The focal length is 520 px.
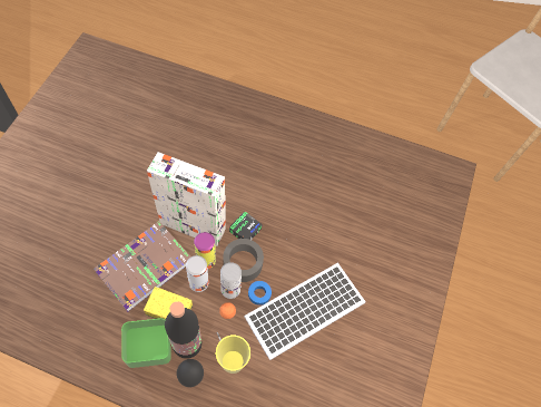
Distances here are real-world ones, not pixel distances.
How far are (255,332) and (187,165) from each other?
18.26 inches

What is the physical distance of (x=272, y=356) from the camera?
1314 millimetres

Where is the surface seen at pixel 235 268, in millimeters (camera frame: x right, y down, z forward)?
(-88, 161, 1292)

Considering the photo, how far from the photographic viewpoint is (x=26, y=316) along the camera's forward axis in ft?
4.35

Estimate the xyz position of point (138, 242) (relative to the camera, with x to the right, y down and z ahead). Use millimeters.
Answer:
(-366, 108, 1424)

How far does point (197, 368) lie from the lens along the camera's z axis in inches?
48.85

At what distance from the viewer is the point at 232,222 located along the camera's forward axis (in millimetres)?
1501

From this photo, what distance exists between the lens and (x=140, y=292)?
1357 millimetres

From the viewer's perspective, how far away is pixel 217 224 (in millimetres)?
1357

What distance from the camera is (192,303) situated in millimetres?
1356

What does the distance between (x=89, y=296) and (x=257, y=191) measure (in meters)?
0.56

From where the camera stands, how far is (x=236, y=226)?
146.0cm

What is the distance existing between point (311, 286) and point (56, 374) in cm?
68.9

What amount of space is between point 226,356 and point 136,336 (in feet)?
0.78

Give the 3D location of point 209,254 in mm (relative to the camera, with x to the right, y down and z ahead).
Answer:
(-158, 133, 1343)

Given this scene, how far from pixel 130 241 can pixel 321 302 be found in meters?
0.56

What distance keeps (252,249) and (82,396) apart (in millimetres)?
1112

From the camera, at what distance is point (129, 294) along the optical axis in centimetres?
135.2
